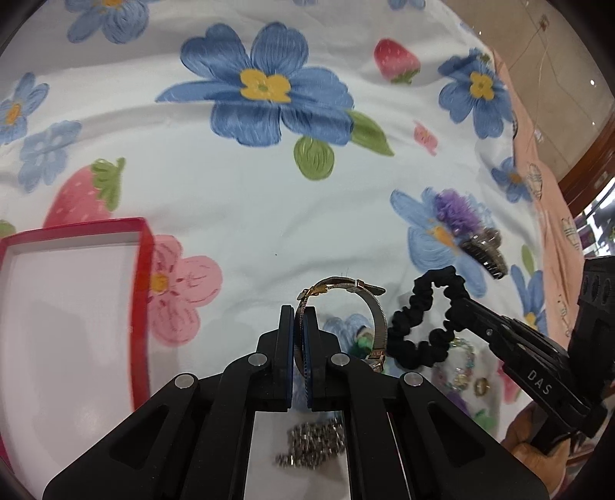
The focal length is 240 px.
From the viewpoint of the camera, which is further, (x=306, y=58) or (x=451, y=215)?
(x=306, y=58)

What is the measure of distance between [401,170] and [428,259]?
0.151 metres

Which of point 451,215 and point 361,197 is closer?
point 361,197

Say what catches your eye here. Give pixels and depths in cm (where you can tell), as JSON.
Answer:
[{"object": "beaded bracelet", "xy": [467, 362]}, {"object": "silver chain", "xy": [311, 442]}, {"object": "open red box", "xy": [142, 292], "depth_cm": 13.1}, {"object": "metal mesh watch", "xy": [379, 308]}]

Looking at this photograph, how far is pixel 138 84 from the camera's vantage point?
0.670 ft

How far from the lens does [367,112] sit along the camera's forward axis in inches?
12.96

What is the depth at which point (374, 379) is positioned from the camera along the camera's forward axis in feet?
0.220

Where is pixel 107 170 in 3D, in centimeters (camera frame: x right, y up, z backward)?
(-18.6, 8.1, -16.8)

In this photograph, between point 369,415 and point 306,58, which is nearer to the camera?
point 369,415

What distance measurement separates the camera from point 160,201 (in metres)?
0.174

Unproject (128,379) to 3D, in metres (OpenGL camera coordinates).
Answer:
(-0.112, -0.084, -0.112)

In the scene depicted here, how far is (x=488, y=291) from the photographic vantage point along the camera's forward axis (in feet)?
0.754

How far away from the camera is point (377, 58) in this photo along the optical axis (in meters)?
0.320

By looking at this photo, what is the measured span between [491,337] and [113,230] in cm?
29.0

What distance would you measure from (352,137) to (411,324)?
0.253 metres

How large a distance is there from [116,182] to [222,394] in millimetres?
210

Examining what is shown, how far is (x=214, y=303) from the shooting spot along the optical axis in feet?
0.508

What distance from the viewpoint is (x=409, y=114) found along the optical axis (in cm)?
37.4
